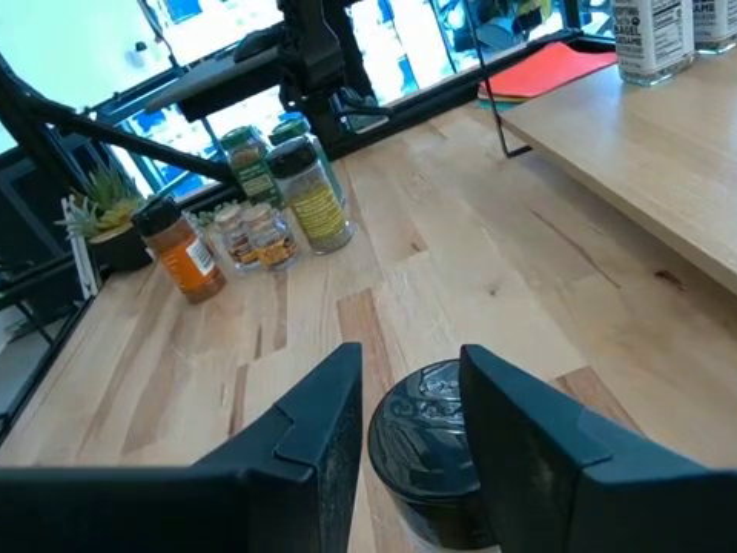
The camera is separated from the dark-lidded jar at x=427, y=446 by 0.12 metres.
The camera is separated from the spot at pixel x=628, y=151 by 0.33 metres.
The camera is separated from the spot at pixel x=83, y=264 by 0.65 metres.
The camera is separated from the spot at pixel x=703, y=125 by 0.32 metres.
